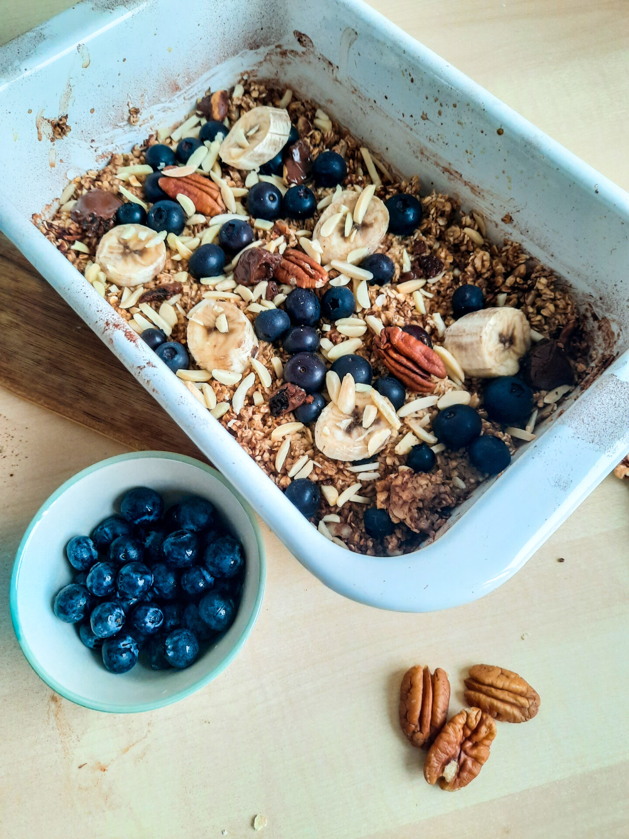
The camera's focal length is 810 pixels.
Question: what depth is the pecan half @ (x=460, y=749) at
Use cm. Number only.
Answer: 31.3

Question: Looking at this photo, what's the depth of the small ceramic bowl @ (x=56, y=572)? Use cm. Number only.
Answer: 31.1

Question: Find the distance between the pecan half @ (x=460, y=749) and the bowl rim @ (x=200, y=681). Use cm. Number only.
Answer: 10.5

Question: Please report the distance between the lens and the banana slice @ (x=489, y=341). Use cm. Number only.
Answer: 30.9

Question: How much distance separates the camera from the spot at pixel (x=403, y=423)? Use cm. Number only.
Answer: 31.4

